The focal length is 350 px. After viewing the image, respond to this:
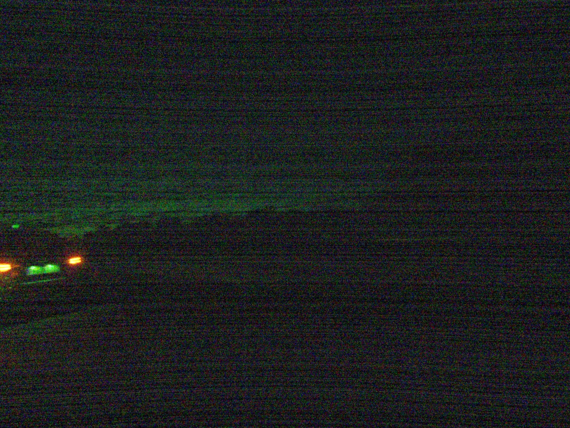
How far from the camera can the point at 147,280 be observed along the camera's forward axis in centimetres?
957

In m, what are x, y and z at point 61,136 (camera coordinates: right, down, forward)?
(-20.35, -6.81, 30.99)

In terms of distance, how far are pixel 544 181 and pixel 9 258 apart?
44.1m

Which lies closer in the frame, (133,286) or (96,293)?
(96,293)

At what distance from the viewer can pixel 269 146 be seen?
23.0 m

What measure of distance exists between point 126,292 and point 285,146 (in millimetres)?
12508

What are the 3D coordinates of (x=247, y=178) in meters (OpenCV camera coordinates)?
(-2.48, -2.21, 22.93)

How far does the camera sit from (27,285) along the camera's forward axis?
4.79 m

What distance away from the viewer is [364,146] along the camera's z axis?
62.7 ft

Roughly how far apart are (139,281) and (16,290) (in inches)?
195

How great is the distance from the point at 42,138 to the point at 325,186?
28.5 m

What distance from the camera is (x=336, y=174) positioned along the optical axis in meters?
15.9

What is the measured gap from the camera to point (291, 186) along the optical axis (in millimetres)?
21910

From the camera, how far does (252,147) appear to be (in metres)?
19.6

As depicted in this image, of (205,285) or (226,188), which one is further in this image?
(226,188)

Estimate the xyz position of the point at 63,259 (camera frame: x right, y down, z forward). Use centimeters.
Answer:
(-342, 67, 523)

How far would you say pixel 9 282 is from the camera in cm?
472

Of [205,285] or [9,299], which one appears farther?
[205,285]

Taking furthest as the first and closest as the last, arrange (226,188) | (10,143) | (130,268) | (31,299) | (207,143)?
1. (10,143)
2. (226,188)
3. (207,143)
4. (130,268)
5. (31,299)

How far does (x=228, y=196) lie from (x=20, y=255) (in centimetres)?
1602

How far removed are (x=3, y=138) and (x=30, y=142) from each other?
15935mm

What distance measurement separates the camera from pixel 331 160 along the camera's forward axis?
44.5 feet

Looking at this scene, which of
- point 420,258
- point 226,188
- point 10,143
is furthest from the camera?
point 10,143
